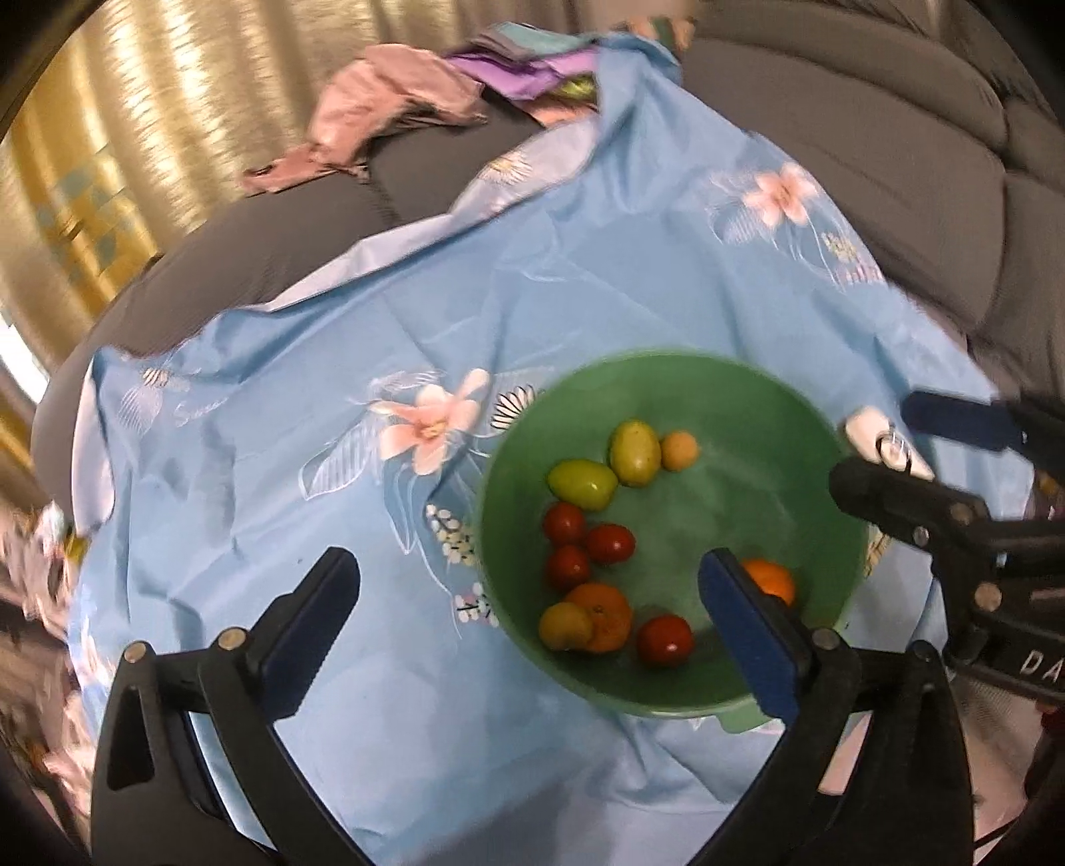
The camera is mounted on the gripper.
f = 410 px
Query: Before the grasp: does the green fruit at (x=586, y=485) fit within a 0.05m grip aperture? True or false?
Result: true
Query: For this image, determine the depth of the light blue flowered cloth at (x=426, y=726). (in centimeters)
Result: 19.8cm
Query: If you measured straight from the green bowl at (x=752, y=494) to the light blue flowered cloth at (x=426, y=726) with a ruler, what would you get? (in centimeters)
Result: 25.7cm
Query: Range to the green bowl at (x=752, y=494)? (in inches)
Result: 9.6in
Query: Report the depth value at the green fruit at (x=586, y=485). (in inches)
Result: 10.0in
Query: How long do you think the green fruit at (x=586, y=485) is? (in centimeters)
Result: 4.2cm
